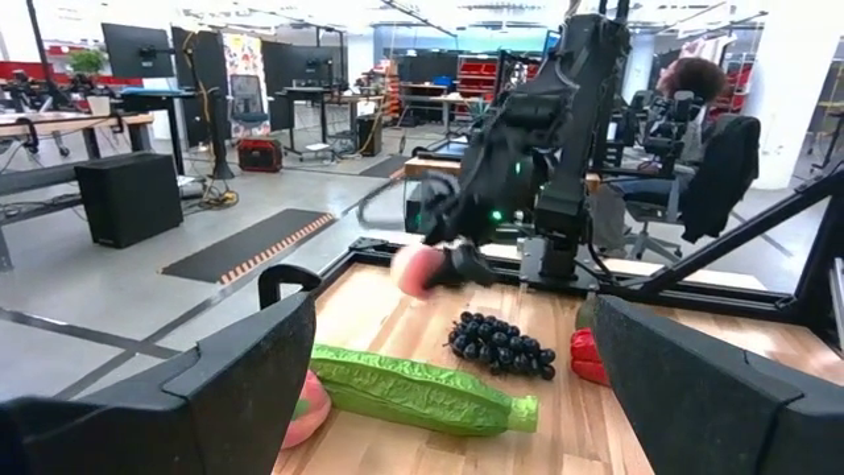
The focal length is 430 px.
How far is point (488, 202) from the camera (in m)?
0.492
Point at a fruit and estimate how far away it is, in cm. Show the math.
Position in the image: (385, 388)
Endpoints: (314, 372), (536, 420)
Apparent span = sqrt((536 - 314)^2 + (420 - 372)^2) = 227 px
Real span: about 21.9 cm
Distance from the camera = focal length * real span / apparent span = 430 * 21.9 / 227 = 41.5 cm
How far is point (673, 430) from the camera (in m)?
0.079
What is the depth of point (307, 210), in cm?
370.6
